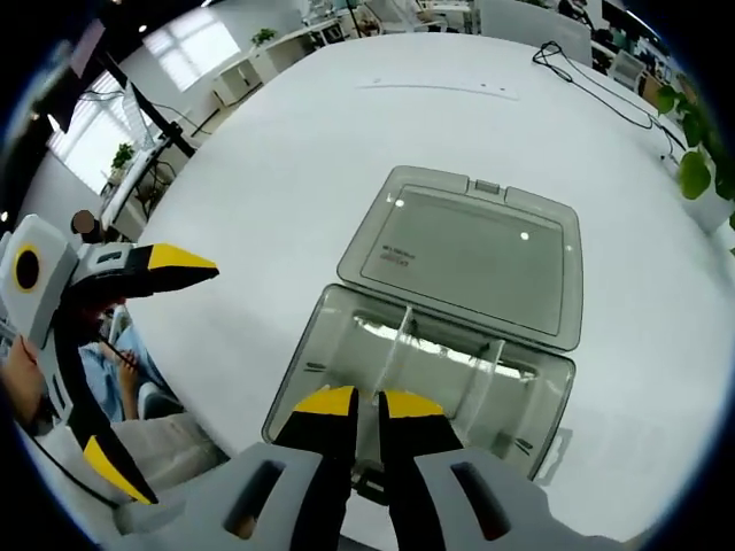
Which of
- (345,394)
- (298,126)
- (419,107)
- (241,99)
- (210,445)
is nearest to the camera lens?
(345,394)

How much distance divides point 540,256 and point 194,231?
432 mm

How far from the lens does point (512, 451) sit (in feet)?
0.360

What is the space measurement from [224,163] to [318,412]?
471mm

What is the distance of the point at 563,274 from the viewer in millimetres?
128

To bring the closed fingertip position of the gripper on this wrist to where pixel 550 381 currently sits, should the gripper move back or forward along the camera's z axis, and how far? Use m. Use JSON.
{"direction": "back", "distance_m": 0.023}

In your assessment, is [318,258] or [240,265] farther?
[240,265]

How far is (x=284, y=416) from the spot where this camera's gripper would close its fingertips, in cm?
6.3

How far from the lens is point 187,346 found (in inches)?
8.84

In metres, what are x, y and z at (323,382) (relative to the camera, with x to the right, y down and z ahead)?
(-0.034, 0.076, 0.170)

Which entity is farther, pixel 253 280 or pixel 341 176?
pixel 341 176

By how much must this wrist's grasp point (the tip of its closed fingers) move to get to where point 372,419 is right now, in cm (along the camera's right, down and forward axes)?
(-0.1, 3.5, 2.6)

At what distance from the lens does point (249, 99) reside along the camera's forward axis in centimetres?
53.7

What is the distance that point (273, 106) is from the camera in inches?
16.72

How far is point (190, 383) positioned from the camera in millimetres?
205

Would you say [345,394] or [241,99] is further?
[241,99]

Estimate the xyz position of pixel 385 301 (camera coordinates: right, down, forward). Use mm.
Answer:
(10, 12, 142)

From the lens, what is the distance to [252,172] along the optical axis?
0.314 metres

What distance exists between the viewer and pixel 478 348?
14.3 centimetres

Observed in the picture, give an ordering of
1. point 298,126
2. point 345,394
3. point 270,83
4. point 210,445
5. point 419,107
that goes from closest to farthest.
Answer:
1. point 345,394
2. point 210,445
3. point 419,107
4. point 298,126
5. point 270,83

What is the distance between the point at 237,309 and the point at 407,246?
0.177m

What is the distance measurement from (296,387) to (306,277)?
0.101 metres

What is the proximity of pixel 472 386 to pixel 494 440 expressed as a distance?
45 mm

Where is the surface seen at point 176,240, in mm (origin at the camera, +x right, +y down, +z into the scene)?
(-330, -70, 319)

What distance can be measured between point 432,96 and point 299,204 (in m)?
0.263

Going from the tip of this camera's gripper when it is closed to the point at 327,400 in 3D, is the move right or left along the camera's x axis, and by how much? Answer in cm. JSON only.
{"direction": "left", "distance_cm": 2.1}

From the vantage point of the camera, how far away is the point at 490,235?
15.8 cm
